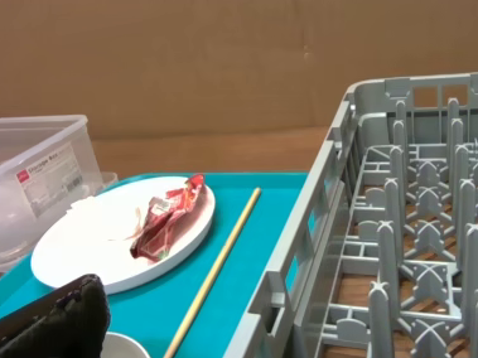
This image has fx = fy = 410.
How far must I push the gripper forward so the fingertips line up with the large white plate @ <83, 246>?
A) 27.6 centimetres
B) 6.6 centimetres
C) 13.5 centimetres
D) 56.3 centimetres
A
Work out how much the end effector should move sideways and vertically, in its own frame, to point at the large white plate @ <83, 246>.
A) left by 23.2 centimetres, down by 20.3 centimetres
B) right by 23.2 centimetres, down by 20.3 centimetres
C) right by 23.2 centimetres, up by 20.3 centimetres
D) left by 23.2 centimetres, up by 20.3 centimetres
A
